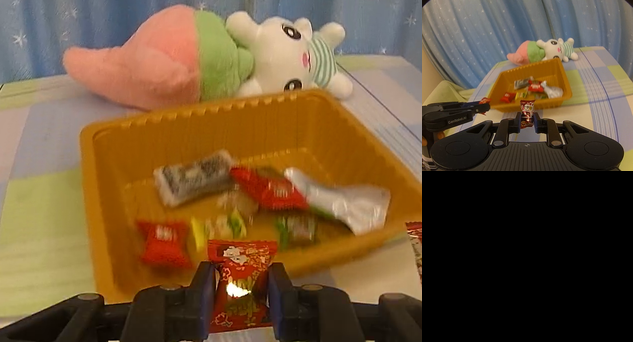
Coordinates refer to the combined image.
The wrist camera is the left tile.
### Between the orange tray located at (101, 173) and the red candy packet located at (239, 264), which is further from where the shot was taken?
the orange tray

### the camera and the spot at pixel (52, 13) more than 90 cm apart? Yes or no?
no

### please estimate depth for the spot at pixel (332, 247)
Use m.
The spot at pixel (332, 247) sits about 0.247 m away.

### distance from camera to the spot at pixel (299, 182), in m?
I'd say 0.359 m.

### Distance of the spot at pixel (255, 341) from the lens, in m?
0.264 m.

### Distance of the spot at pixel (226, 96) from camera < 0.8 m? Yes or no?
yes

